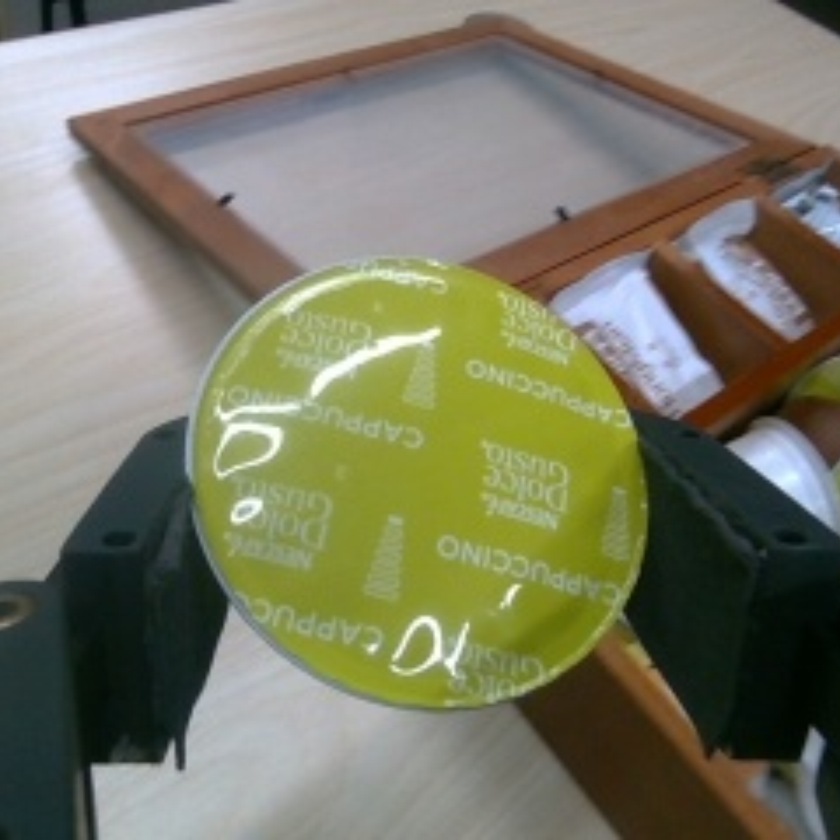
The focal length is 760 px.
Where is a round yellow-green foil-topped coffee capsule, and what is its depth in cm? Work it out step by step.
Pixel: (414, 449)
Edges: (194, 483), (642, 483)
Size in the image = 642 - 194 = 448 px
Actual size ≈ 5.3 cm
Distance from the camera = focal length · actual size / size in the image = 760 · 5.3 / 448 = 9.0 cm
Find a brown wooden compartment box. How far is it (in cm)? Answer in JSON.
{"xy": [607, 719], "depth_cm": 17.4}
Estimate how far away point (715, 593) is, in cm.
7.6
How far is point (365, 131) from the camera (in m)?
0.353
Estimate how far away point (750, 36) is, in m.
0.509
